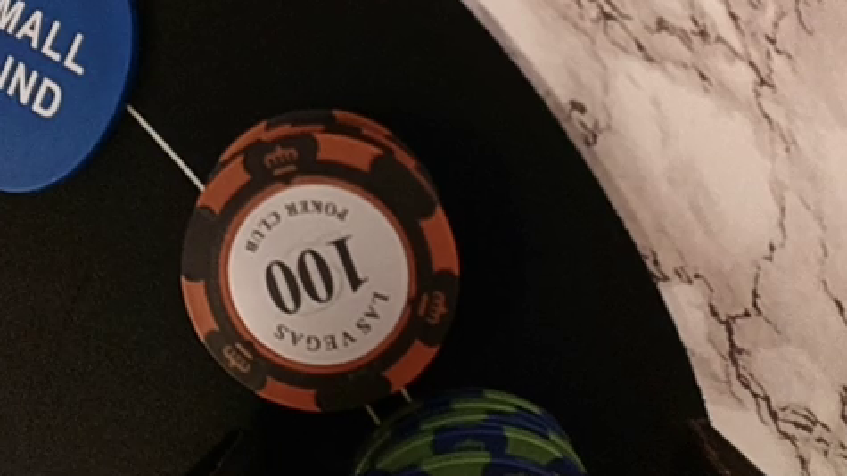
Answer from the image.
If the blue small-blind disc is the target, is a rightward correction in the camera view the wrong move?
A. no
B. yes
B
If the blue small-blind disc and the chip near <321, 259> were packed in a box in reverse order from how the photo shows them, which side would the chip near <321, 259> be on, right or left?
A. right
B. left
B
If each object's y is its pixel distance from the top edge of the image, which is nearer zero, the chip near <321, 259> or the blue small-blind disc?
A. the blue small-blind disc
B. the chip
A
